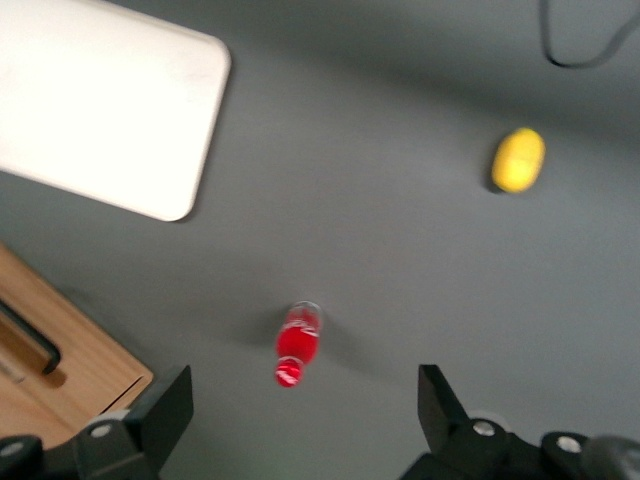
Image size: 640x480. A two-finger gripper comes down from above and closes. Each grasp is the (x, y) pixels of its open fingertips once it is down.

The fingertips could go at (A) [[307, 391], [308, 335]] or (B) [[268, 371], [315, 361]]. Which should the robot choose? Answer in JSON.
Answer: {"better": "B", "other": "slips"}

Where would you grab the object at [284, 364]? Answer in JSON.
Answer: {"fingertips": [[277, 385], [303, 344]]}

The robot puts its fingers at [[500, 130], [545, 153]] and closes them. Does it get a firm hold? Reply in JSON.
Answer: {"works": true}

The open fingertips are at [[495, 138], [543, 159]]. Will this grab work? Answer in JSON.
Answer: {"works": true}

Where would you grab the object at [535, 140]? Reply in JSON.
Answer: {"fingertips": [[509, 128], [515, 193]]}

